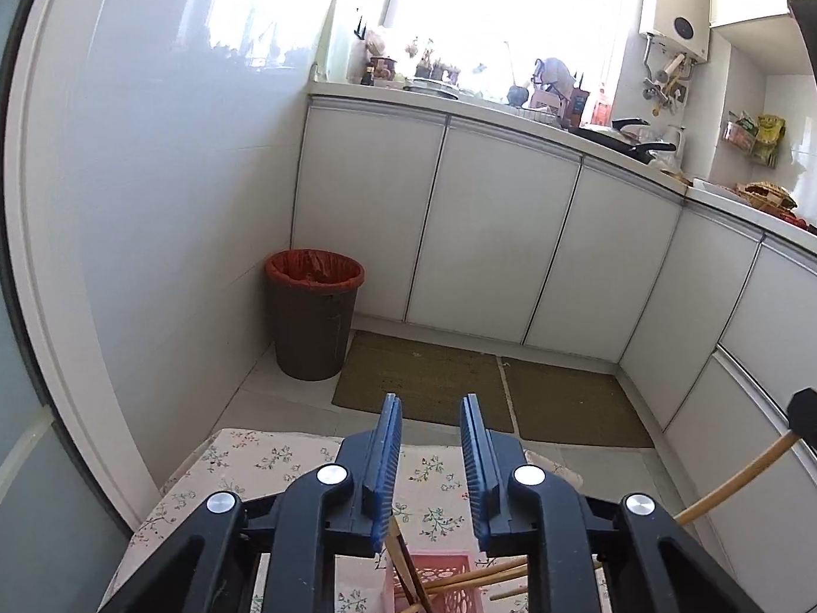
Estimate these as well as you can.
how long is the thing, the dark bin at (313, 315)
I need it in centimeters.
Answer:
Approximately 36.8cm.
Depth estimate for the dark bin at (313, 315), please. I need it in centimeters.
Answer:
Approximately 84.9cm.
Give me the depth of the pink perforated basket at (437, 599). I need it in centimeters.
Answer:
Approximately 26.6cm.
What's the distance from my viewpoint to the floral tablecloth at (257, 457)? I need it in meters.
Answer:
Approximately 0.410m.
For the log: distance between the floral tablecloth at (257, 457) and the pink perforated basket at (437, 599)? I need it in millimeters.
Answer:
Approximately 286mm.
